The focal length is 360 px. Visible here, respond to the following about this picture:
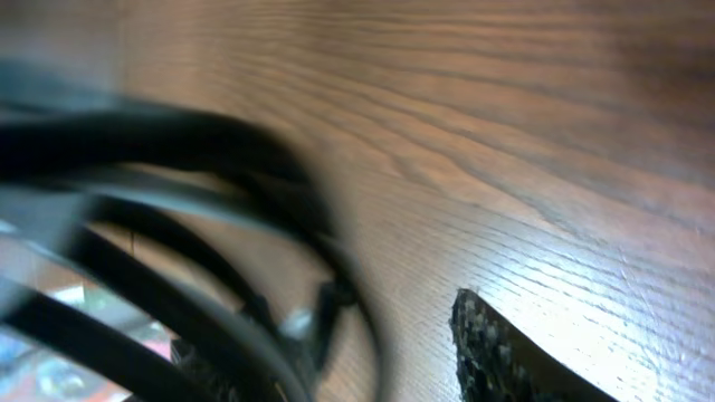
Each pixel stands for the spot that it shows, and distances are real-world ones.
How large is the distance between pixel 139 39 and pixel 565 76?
72.4cm

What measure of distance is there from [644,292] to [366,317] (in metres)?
0.166

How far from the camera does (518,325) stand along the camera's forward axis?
17.6 cm

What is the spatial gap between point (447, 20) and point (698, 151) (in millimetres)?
123

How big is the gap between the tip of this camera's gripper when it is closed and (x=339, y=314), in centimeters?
19.5

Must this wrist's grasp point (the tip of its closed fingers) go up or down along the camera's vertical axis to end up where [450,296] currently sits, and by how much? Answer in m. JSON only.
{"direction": "down", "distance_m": 0.020}

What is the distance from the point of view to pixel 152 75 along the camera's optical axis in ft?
1.966

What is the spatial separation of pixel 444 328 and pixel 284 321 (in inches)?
7.32

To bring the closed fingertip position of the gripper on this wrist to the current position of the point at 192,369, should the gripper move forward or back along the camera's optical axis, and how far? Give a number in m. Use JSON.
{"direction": "back", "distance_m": 0.033}

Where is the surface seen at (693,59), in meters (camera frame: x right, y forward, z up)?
(0.115, 0.122, 0.047)

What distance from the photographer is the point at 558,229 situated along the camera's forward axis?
0.159 metres

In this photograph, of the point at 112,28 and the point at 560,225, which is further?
the point at 112,28

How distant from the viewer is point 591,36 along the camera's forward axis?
14.2cm

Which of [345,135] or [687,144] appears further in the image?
[345,135]

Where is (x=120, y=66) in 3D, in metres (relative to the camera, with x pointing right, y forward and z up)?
(-0.481, 0.737, 0.273)

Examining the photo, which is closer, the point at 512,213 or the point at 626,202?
the point at 626,202

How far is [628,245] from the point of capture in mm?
140

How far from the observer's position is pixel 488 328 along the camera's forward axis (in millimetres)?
74

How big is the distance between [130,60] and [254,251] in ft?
1.881

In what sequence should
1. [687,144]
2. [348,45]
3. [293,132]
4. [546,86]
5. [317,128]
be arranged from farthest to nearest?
1. [293,132]
2. [317,128]
3. [348,45]
4. [546,86]
5. [687,144]

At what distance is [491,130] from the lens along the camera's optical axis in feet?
0.581

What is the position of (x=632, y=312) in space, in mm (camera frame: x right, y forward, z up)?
(109, 141, -44)

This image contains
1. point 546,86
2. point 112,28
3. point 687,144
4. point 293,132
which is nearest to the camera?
point 687,144

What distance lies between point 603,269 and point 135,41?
79.3cm

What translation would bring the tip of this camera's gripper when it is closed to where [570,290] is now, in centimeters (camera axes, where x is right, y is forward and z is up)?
(9.5, 6.2, -0.5)

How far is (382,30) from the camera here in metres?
0.223

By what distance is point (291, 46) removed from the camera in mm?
296
